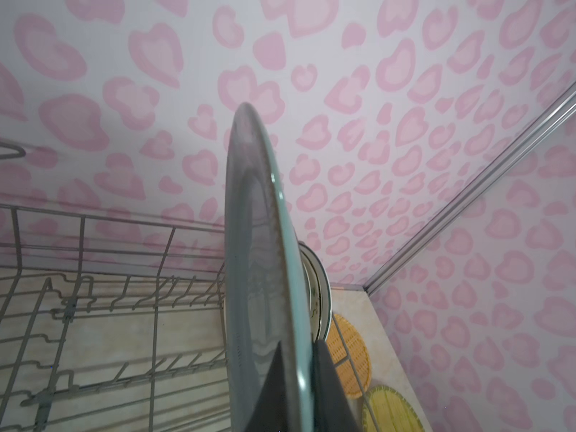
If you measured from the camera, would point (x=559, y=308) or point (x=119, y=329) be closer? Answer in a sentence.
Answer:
I'd say point (x=119, y=329).
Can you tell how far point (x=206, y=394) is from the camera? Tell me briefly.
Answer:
Approximately 39.5 cm.
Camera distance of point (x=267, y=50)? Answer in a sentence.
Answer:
I'd say 33.0 cm.
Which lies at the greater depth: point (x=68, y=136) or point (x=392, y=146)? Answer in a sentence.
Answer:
Point (x=392, y=146) is farther.
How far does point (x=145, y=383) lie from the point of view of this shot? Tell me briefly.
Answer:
Roughly 35.5 cm.
